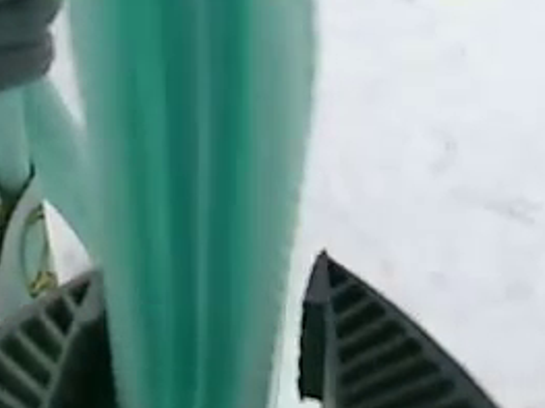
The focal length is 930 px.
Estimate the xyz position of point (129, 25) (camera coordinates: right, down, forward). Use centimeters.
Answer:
(-1.5, -1.9, 9.8)

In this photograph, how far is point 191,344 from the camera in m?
0.114

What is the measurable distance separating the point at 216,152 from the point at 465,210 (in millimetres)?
220

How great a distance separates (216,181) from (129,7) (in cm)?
2.2

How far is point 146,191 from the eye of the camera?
10.6 centimetres

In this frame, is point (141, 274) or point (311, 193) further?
point (311, 193)

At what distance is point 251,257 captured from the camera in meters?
0.111

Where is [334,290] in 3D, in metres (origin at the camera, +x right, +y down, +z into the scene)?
(0.008, 0.011, 0.128)

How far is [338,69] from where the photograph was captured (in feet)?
1.203

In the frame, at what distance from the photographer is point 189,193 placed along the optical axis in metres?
0.106

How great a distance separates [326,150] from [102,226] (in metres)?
0.227

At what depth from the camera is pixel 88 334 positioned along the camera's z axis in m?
0.118

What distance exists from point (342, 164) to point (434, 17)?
9.6 centimetres

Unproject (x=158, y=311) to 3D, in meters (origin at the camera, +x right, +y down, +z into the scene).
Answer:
(-0.014, 0.013, 0.113)

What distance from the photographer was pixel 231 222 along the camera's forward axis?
108mm

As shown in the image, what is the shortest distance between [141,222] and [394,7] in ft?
1.003

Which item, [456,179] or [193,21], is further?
[456,179]

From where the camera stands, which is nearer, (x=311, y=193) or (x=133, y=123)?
(x=133, y=123)

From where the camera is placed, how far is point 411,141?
0.336 meters

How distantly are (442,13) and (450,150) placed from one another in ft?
0.274

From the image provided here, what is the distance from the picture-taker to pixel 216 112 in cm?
10.2
